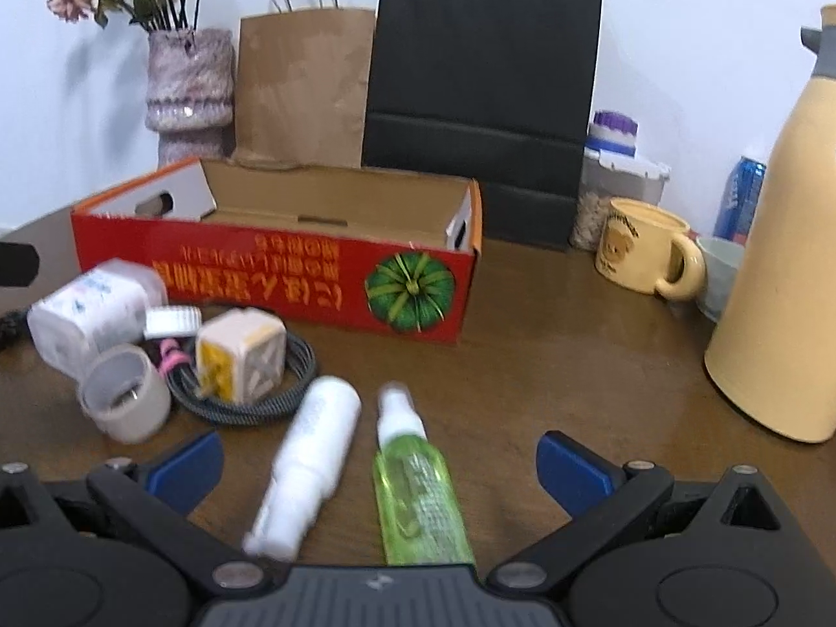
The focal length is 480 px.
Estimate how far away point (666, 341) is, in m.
0.38
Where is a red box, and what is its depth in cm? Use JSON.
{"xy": [360, 248], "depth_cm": 31.5}
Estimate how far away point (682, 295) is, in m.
0.42
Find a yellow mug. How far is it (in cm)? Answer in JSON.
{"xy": [648, 254], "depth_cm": 44.5}
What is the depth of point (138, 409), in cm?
21.9
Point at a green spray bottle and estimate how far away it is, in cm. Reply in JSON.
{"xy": [421, 523], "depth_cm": 17.0}
